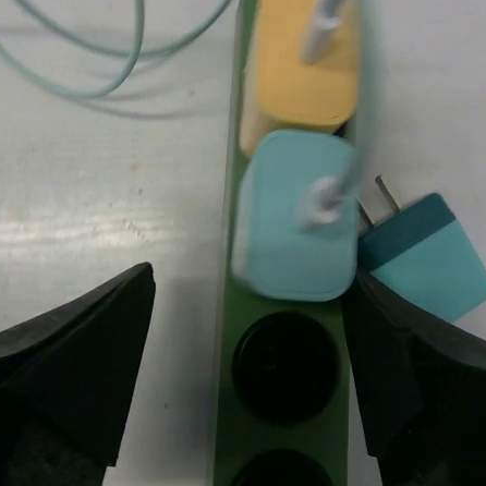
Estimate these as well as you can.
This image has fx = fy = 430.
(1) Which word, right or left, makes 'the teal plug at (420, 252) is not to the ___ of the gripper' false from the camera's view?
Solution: right
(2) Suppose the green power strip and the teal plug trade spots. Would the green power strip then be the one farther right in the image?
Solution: yes
